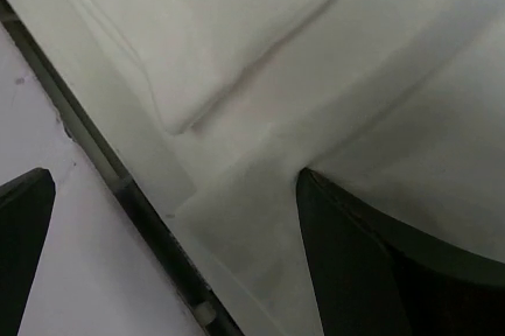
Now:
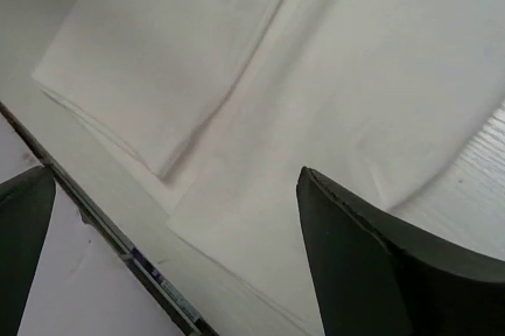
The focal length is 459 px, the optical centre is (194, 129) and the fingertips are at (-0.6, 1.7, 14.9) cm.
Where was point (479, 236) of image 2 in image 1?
out of view
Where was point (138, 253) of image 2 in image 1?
[138, 193]
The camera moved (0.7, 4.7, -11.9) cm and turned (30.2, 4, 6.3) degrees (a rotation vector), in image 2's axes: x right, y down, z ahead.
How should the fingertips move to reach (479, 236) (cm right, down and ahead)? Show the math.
Match in image 1: out of view, so can't triangulate
Depth by eye: about 18.9 cm
Right of the camera: about 12.0 cm
Down from the camera: about 4.5 cm
From the fingertips = (right, down, depth) - fingertips = (12.0, 4.5, 18.9) - (-0.6, 1.7, 14.9) = (12.6, 2.8, 4.0) cm
Is that point where the fingertips would close? no
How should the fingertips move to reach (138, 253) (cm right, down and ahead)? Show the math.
Match in image 1: (138, 193)
Lens distortion: small
Corrected for the turn = (138, 193) rotated by (-30.2, -4, -6.3) degrees = (111, 502)
Shift in y = 502 - 253 = 249 px
Pixels from centre = 502 - 129 = 373 px
Depth = (focal length * move down - pixels from centre * move ahead) / shift = (459 * 4.7 - 373 * (-11.9)) / 249 = (2157.3 - (-4438.7)) / 249 = 6596 / 249 = 26.5 cm
Right of the camera = (x - centre x) * depth / focal length = (138 - 194) * 26.5 / 459 = -3.2 cm
Down from the camera = (y - centre y) * depth / focal length = (253 - 129) * 26.5 / 459 = 7.2 cm
From the fingertips = (right, down, depth) - fingertips = (-3.2, 7.2, 26.5) - (-0.6, 1.7, 14.9) = (-2.6, 5.5, 11.6) cm
Is that point where the fingertips would close? no
